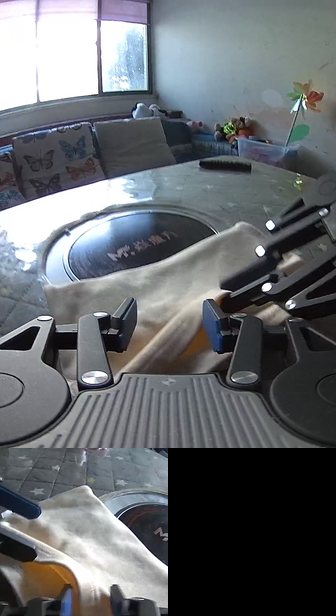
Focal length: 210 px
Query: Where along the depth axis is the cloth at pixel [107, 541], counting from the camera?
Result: 24.0 cm
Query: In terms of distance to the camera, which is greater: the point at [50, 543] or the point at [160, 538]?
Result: the point at [160, 538]
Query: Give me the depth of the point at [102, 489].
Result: 36.6 cm
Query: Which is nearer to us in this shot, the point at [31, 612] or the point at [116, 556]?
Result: the point at [31, 612]
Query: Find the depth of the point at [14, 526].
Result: 23.2 cm
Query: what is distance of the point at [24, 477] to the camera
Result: 35.8 cm
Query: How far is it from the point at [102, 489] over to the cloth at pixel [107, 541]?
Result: 15.2 cm
